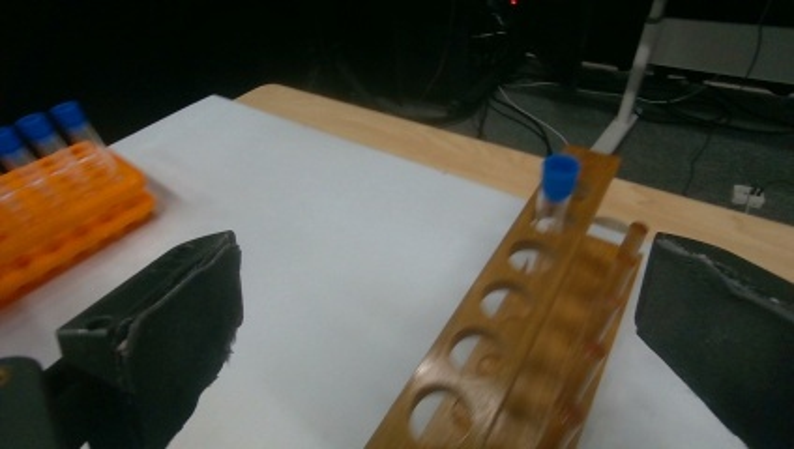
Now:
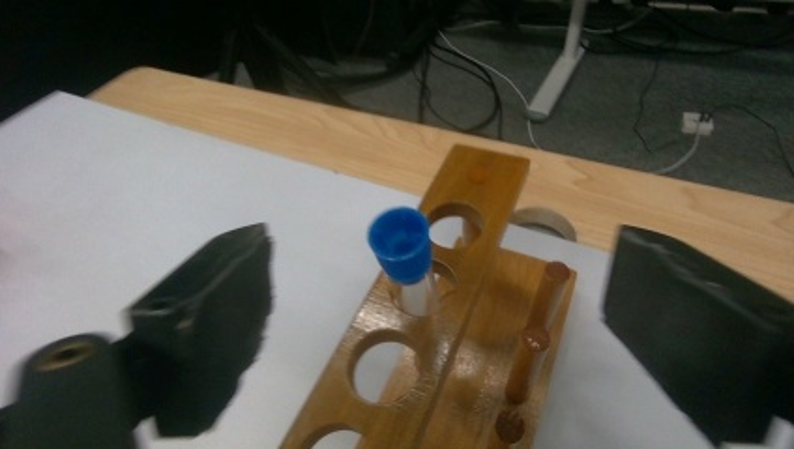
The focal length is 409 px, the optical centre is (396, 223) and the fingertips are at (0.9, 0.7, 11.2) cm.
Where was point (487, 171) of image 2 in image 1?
[592, 159]
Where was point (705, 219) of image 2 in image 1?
[748, 239]
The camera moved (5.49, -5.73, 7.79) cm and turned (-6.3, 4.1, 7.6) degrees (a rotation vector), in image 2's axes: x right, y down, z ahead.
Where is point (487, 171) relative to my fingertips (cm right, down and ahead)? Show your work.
Same point in image 1: (592, 159)
Lens distortion: small
Corrected for the turn = (592, 159) rotated by (6.3, -4.1, -7.6) degrees = (549, 91)
Parallax in y = 91 - 171 = -80 px
Pixels from centre = 91 - 223 = -132 px
Depth = (focal length * move down - pixels from centre * move ahead) / parallax = (409 * (-5.73) - (-132) * 7.79) / (-80) = (-2343.57 - (-1028.28)) / (-80) = -1315.29 / (-80) = 16.4 cm
Right of the camera = (x - centre x) * depth / focal length = (487 - 396) * 16.4 / 409 = 3.6 cm
Down from the camera = (y - centre y) * depth / focal length = (171 - 223) * 16.4 / 409 = -2.1 cm
From the fingertips = (right, down, depth) - fingertips = (3.6, -2.1, 16.4) - (0.9, 0.7, 11.2) = (2.7, -2.8, 5.2) cm
Between the fingers? no
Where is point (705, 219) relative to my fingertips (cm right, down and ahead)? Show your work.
Same point in image 1: (748, 239)
Lens distortion: small
Corrected for the turn = (748, 239) rotated by (6.3, -4.1, -7.6) degrees = (699, 152)
Parallax in y = 152 - 219 = -67 px
Pixels from centre = 152 - 223 = -71 px
Depth = (focal length * move down - pixels from centre * move ahead) / parallax = (409 * (-5.73) - (-71) * 7.79) / (-67) = (-2343.57 - (-553.09)) / (-67) = -1790.48 / (-67) = 26.7 cm
Right of the camera ~ 20.4 cm
Down from the camera ~ -0.3 cm
From the fingertips = (right, down, depth) - fingertips = (20.4, -0.3, 26.7) - (0.9, 0.7, 11.2) = (19.5, -1.0, 15.5) cm
Between the fingers? no
